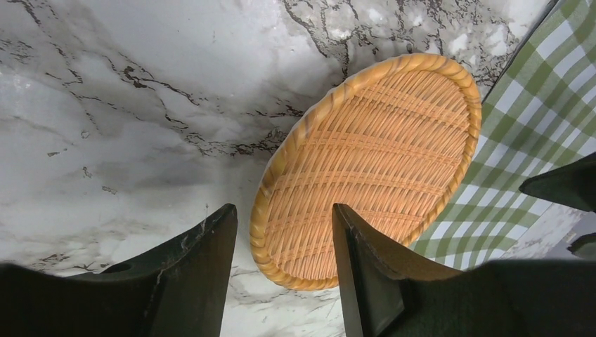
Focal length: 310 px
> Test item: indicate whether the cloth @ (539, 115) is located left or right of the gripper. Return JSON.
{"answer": "right"}
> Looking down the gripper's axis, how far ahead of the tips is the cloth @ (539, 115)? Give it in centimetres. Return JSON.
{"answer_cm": 14.7}
